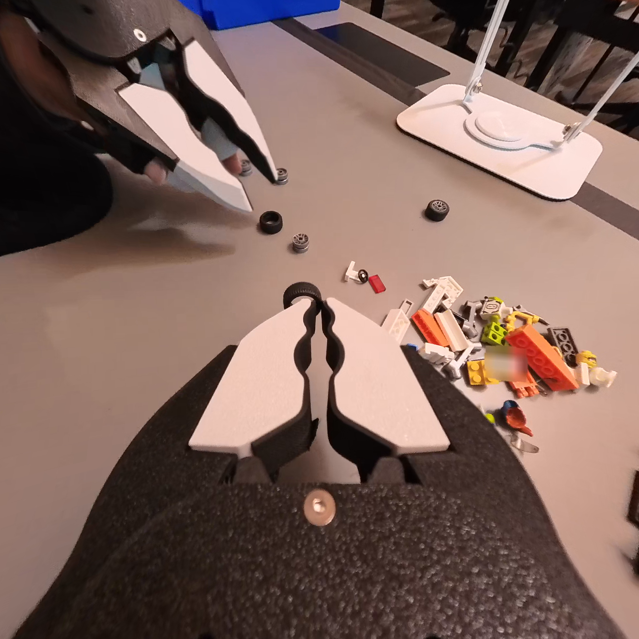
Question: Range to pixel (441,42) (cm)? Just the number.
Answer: 231.3

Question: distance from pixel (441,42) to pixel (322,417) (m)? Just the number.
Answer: 3.421

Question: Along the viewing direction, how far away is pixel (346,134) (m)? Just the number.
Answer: 0.333

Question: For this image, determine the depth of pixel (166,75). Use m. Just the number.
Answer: 0.184

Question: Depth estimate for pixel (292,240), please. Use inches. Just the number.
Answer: 9.2

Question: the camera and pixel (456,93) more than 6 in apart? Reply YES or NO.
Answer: YES

